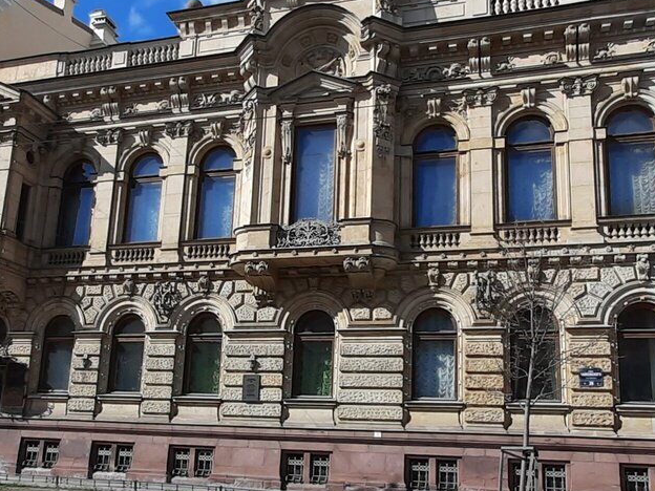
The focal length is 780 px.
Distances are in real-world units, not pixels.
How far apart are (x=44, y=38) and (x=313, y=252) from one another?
1842 cm

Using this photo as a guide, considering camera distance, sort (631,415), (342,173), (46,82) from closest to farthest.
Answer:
(631,415) < (342,173) < (46,82)

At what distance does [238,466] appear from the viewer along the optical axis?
68.7 ft

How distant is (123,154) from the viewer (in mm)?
25175

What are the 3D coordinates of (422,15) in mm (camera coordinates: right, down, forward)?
(2776, -6741, 22285)

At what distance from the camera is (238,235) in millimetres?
21862

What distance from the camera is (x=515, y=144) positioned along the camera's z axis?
2090 centimetres

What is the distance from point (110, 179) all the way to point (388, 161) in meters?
9.35

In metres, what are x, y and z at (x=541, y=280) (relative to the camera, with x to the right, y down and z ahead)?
(5.40, 0.89, 19.37)

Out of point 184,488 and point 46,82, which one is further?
point 46,82

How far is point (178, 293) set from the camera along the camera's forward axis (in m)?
23.1

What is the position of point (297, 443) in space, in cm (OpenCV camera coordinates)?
(-75, 513, 2061)

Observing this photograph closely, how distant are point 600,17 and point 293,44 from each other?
8777 millimetres

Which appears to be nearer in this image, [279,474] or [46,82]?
[279,474]

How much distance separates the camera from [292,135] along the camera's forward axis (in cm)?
2248

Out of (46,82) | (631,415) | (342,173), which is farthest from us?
(46,82)

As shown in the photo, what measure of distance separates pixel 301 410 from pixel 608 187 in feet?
32.7

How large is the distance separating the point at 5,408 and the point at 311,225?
1096 centimetres

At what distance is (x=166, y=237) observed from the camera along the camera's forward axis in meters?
23.7

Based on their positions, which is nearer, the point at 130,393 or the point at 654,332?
the point at 654,332

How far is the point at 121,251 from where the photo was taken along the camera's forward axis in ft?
79.7

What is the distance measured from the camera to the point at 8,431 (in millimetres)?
23908

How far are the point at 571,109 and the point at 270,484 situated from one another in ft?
41.3
